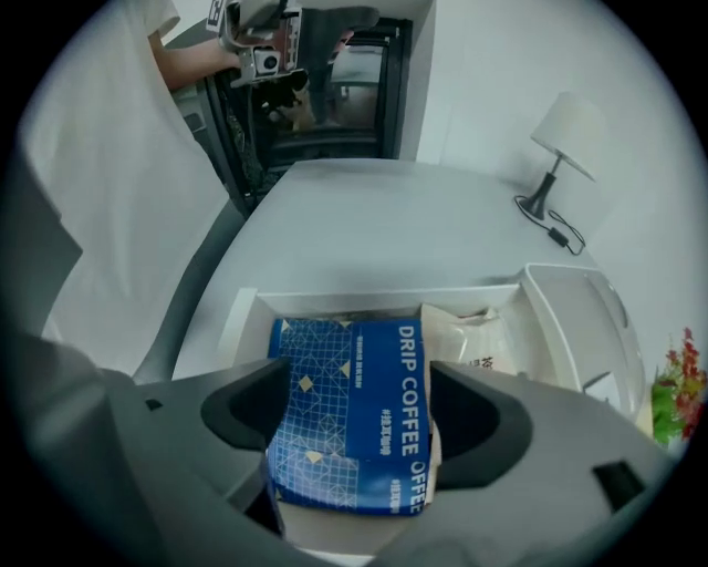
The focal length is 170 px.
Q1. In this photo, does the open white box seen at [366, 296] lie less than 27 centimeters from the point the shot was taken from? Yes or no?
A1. Yes.

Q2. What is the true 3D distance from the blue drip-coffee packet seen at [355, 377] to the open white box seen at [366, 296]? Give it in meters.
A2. 0.056 meters.

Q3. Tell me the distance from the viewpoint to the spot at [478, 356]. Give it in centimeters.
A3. 10.1 centimeters.

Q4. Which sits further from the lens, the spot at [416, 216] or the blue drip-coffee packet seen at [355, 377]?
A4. The spot at [416, 216].

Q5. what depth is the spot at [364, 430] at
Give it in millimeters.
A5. 83 millimeters.

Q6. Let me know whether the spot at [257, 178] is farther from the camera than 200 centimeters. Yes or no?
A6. No.

